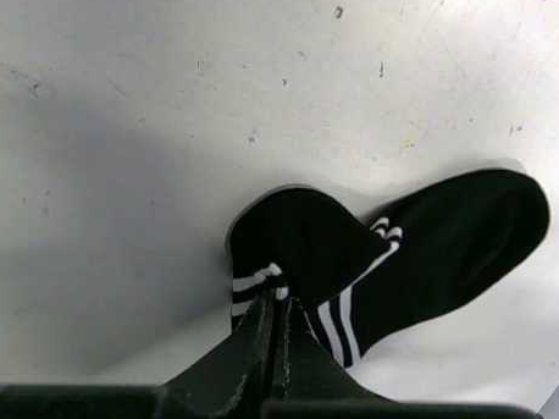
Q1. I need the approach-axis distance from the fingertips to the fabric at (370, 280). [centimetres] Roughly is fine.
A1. 3 centimetres

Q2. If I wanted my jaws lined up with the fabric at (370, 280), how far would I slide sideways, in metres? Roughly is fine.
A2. right by 0.03 metres

